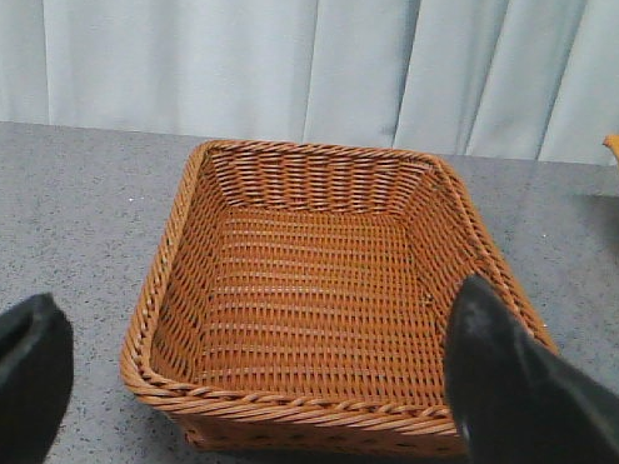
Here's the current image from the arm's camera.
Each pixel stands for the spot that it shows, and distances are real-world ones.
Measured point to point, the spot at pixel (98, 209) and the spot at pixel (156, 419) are 10.6 inches apart.
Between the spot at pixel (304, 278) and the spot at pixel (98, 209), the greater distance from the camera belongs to the spot at pixel (98, 209).
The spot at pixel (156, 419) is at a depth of 14.6 inches.
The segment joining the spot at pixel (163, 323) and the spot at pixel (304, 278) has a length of 6.1 inches.
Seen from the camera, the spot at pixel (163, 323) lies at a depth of 14.4 inches.
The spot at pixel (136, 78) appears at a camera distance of 28.5 inches.
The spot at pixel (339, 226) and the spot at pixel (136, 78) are 13.0 inches apart.
